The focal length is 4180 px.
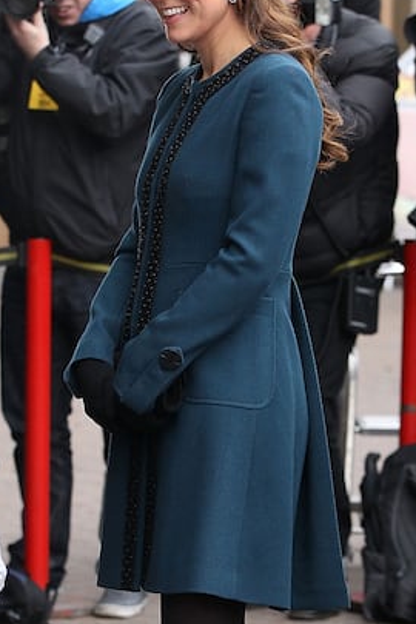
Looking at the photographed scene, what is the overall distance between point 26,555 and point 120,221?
1115 millimetres

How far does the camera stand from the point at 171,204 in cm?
790

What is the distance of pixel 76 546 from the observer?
50.6 feet

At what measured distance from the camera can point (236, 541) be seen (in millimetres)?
7735

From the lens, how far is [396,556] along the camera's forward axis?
1329 centimetres

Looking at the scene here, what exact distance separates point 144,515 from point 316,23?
535 cm

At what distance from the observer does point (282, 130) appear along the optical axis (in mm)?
7713

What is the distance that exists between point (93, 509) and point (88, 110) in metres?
4.03

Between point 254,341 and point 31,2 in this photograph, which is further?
point 31,2

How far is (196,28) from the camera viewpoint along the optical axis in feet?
26.1

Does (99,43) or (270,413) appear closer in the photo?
(270,413)

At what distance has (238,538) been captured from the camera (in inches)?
305

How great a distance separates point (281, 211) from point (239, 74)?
13.1 inches

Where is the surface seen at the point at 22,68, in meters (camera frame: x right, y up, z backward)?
(-0.59, 0.78, -13.38)

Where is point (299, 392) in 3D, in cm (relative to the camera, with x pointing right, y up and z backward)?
(17, -15, -797)

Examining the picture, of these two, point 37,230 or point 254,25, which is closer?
point 254,25

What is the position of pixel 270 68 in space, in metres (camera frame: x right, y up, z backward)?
(0.12, 0.45, -7.80)

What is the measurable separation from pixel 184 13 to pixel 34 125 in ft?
17.5

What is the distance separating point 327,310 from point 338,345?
0.71 feet

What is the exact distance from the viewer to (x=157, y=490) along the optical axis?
25.8ft

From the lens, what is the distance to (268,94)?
25.4ft
